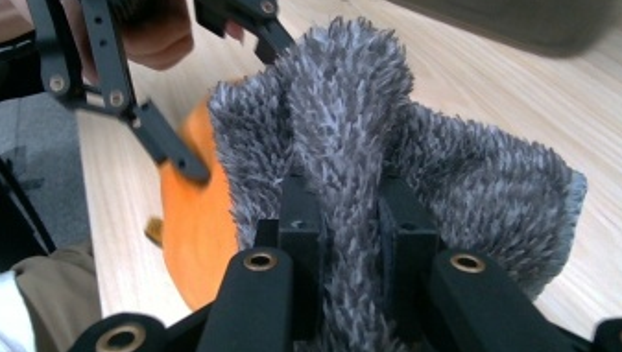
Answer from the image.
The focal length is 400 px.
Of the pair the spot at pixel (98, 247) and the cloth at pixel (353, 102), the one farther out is the spot at pixel (98, 247).
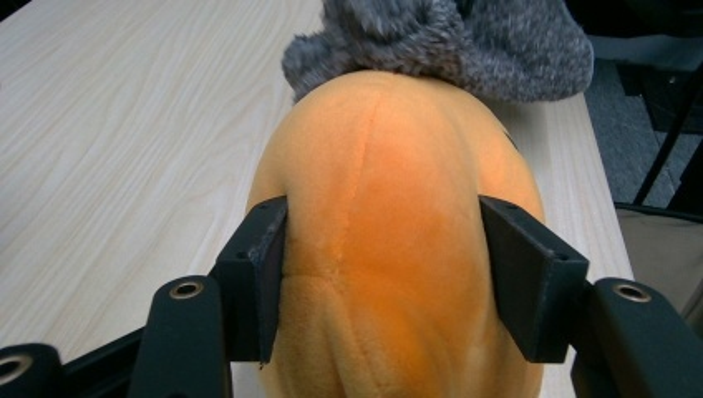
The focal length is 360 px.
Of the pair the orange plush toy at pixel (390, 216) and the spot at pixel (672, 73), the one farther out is the spot at pixel (672, 73).
